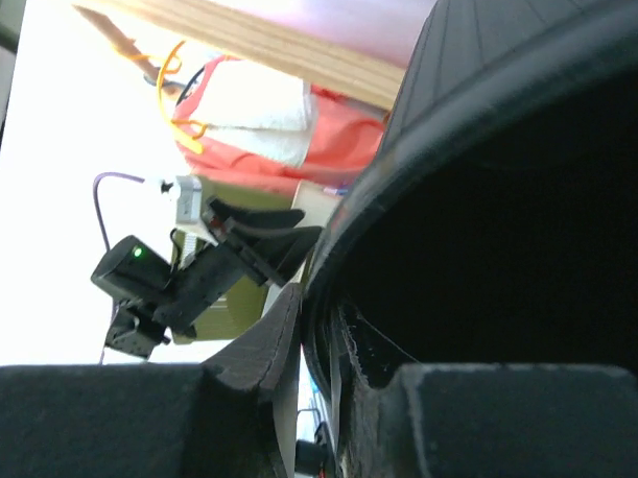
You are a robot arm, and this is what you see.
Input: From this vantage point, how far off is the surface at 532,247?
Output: 211 millimeters
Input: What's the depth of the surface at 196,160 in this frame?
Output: 642 millimeters
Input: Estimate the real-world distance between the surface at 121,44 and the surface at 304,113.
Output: 292 millimeters
